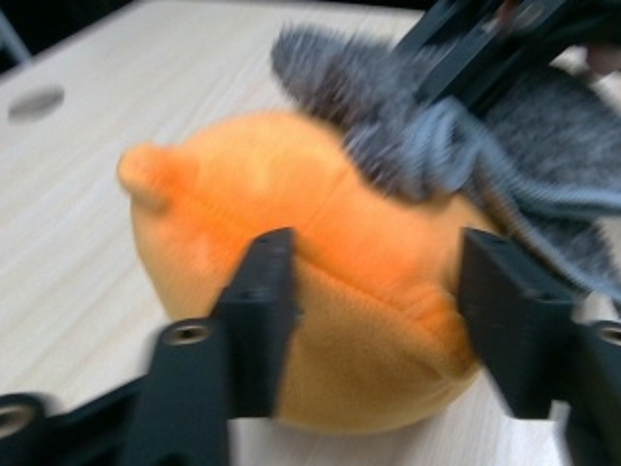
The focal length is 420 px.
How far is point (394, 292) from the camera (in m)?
0.095
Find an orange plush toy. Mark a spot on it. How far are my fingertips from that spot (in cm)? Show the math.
Where the fingertips would meet: pixel (375, 261), depth ≈ 11.4 cm
Orange plush toy: pixel (261, 175), depth ≈ 9.9 cm
Ahead = object depth - fingertip depth = 9.9 - 11.4 = -1.5 cm
Right of the fingertips ≈ -2.8 cm
Down from the fingertips ≈ -2.1 cm
Total distance = √(ahead² + right² + down²) = √((-1.5)² + (-2.8)² + (-2.1)²) = 3.8 cm
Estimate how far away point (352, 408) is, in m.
0.116
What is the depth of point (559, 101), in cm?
14.7
